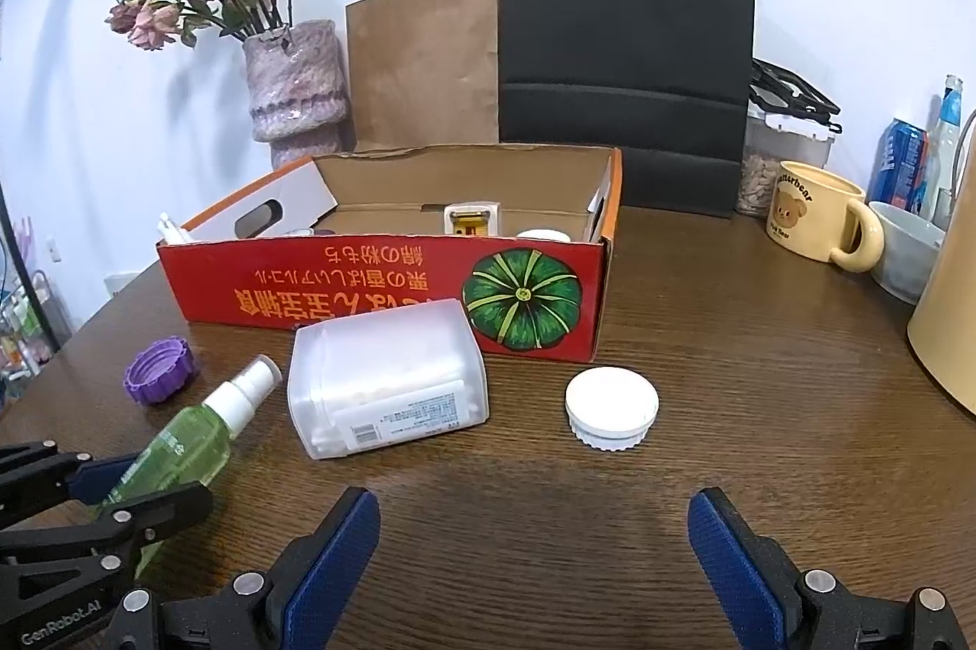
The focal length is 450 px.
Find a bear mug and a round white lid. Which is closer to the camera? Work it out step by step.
Bear mug: at (820, 211), depth ≈ 32.4 cm
Round white lid: at (607, 401), depth ≈ 19.0 cm
Depths: 19.0 < 32.4
Answer: round white lid
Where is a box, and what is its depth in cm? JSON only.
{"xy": [374, 250], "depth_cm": 20.6}
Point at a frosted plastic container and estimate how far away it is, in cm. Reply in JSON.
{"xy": [395, 375], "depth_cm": 17.1}
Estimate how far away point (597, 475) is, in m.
0.178
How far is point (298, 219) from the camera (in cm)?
37.9
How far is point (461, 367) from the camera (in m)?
0.176
